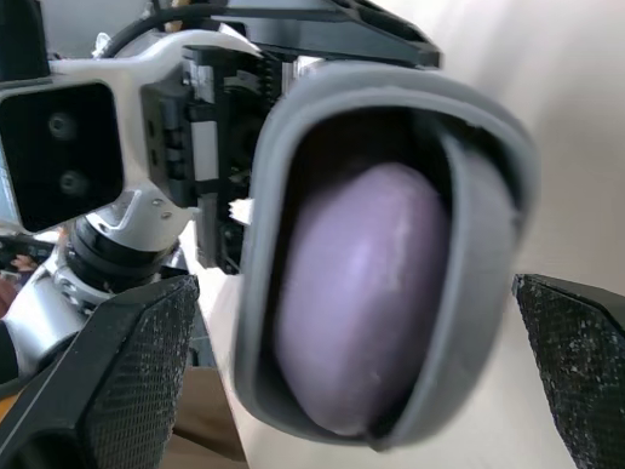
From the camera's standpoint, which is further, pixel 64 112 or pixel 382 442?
pixel 64 112

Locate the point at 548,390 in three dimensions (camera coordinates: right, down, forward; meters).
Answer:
(0.043, 0.029, 0.085)

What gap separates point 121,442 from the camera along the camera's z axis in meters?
0.062

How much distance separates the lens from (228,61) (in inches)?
5.89

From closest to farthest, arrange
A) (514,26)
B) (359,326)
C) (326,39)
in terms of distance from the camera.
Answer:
(359,326) < (326,39) < (514,26)

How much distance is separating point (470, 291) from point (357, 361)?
1.8 centimetres

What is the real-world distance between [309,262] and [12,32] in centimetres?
12.5

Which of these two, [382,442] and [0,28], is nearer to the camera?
[382,442]

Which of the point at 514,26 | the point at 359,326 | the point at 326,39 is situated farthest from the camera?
the point at 514,26

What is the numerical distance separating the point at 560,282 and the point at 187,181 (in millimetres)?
110

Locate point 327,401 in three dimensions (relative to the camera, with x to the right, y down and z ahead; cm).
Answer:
(0.2, 2.4, 6.6)

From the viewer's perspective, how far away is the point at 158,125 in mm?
154

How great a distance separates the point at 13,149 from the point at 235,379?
95 mm

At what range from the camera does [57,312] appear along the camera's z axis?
0.905 feet

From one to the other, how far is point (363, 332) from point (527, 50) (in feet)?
0.511

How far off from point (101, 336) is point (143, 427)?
1.5 centimetres

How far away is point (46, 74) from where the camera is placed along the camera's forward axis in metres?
0.144

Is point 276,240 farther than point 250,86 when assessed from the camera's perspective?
No

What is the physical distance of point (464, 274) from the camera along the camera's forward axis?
0.202 ft

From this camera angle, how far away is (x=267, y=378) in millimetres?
74

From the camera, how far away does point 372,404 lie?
66 millimetres

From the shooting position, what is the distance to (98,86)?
150mm

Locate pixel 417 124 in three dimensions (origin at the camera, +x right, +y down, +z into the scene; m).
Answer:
(0.016, -0.017, 0.072)
